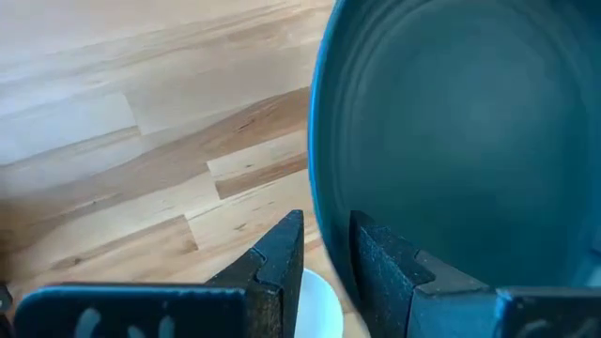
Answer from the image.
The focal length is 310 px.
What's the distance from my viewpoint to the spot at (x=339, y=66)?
10.8 cm
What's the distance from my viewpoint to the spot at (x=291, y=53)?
32.4 cm
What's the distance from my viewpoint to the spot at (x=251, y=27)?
30.6 cm
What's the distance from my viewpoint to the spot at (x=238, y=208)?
33.7 cm
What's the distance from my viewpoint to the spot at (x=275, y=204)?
34.9 cm
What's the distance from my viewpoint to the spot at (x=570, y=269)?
15.4 cm
